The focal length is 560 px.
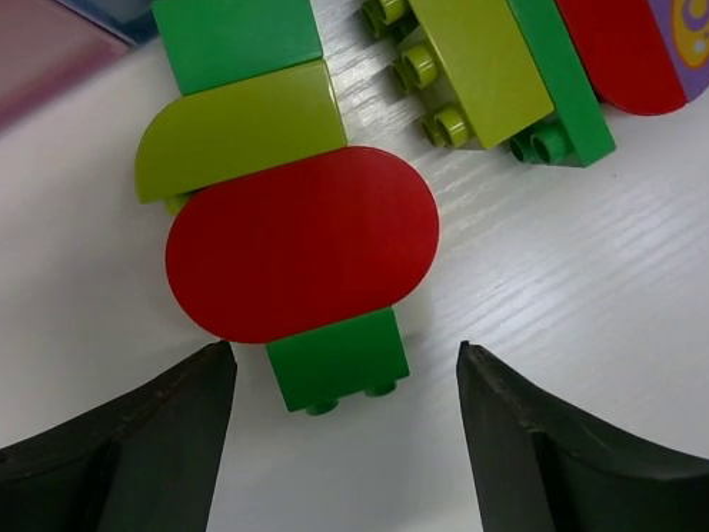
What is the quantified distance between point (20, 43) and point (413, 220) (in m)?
0.084

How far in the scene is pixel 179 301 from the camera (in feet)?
0.416

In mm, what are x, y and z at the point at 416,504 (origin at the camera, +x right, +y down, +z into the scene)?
(20, 77, 178)

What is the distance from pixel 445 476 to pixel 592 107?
4.65 inches

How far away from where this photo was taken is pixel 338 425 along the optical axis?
169 millimetres

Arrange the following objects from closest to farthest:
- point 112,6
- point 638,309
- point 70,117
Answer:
1. point 112,6
2. point 70,117
3. point 638,309

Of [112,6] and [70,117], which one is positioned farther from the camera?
[70,117]

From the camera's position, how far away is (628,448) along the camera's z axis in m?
0.075

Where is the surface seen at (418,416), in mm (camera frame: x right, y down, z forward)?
(20, 47, 172)

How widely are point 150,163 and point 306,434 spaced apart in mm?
92

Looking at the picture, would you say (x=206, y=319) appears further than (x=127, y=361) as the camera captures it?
No

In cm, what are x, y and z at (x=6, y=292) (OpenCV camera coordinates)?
(-9.3, 0.7, 15.1)

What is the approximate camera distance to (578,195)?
16.4 cm

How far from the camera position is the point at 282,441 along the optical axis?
0.168 metres

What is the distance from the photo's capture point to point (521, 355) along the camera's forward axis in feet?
0.564

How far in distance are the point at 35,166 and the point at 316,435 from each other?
107 millimetres

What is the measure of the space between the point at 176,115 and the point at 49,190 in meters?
0.052

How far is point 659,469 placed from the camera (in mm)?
62

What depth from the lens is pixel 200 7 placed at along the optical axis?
116mm

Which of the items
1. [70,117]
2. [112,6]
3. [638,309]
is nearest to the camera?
[112,6]

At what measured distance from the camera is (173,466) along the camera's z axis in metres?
0.104

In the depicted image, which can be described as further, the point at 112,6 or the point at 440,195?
the point at 440,195

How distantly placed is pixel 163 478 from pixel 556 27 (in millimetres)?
123
